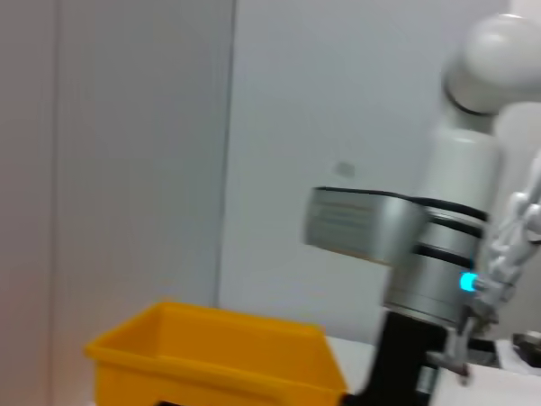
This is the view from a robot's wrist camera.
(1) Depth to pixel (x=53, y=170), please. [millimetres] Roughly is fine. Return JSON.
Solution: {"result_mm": 510}
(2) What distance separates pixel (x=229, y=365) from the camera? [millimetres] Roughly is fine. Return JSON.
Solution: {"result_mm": 579}
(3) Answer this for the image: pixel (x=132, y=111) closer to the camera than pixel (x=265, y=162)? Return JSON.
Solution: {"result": true}
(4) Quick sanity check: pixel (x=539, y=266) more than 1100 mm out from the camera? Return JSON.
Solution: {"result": true}
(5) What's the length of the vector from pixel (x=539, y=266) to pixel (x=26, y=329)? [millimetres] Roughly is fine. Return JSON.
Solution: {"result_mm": 2430}
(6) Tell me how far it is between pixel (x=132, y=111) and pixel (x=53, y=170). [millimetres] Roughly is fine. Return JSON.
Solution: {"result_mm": 141}
